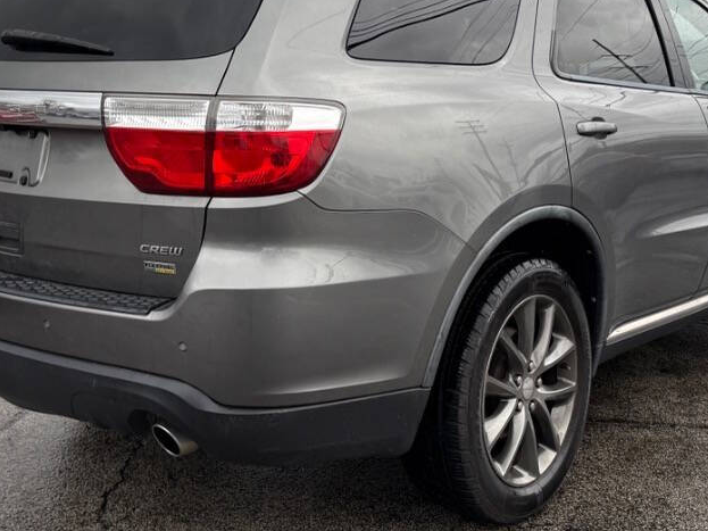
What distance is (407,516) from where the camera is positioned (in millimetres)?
3187

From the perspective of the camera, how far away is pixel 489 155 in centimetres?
280

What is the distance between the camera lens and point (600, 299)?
3406 millimetres

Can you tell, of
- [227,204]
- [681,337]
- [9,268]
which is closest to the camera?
[227,204]

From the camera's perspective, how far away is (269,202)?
2.35m

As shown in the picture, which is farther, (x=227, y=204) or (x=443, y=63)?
(x=443, y=63)

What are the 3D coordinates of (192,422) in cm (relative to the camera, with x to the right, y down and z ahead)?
(-39, 37, 243)

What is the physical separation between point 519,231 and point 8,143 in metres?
1.50

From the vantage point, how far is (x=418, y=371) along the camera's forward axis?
105 inches

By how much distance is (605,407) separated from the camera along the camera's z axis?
4257mm

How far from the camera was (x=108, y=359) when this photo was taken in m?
2.52

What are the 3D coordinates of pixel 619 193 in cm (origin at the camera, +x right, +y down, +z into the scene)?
(92, -25, 342)

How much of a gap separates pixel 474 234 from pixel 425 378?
0.41 m

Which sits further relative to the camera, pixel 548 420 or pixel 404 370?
pixel 548 420

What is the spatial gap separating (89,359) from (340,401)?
0.65 m

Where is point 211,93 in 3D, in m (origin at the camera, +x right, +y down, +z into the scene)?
(-0.34, -0.41, 2.35)

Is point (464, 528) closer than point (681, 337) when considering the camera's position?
Yes

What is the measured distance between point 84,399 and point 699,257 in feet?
8.52

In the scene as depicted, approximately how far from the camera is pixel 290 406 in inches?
96.6

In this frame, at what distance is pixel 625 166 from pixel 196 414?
71.7 inches

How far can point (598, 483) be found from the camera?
3465 millimetres

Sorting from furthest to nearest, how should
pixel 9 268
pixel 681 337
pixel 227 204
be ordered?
1. pixel 681 337
2. pixel 9 268
3. pixel 227 204

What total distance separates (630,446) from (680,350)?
152 centimetres
